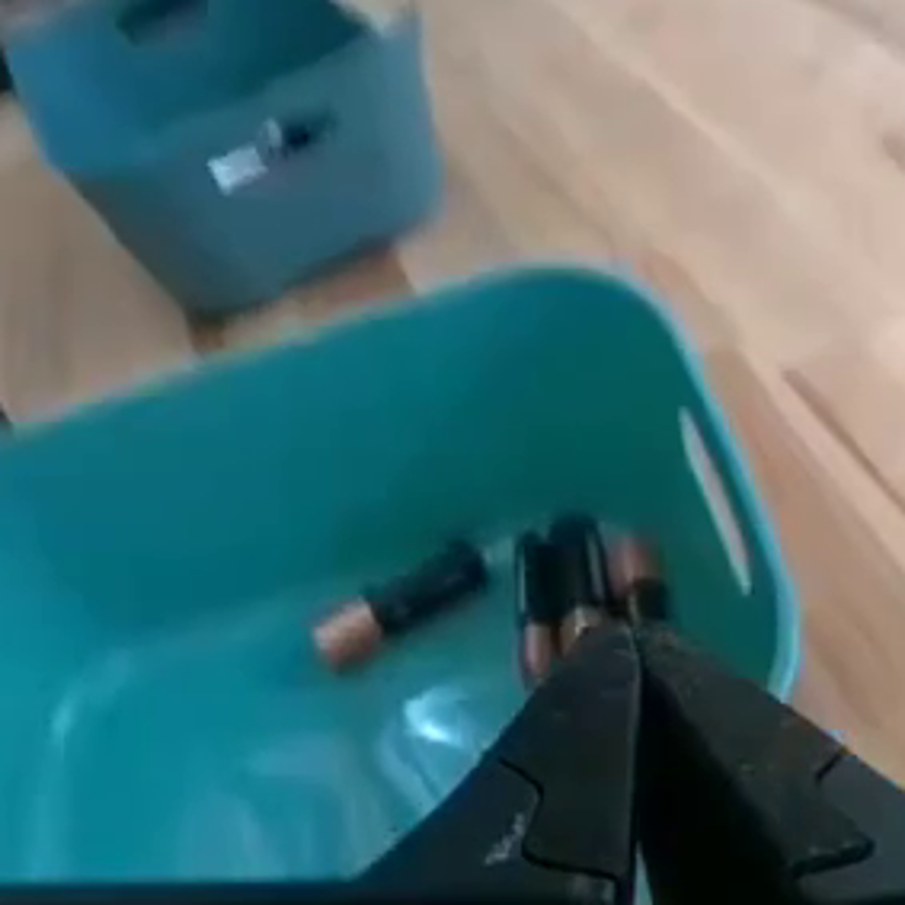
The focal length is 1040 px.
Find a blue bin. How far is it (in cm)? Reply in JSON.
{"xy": [222, 119], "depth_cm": 34.9}
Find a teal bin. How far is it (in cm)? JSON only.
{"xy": [142, 551], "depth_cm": 28.4}
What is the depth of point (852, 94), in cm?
41.6
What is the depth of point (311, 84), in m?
0.36
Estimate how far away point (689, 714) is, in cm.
8.2
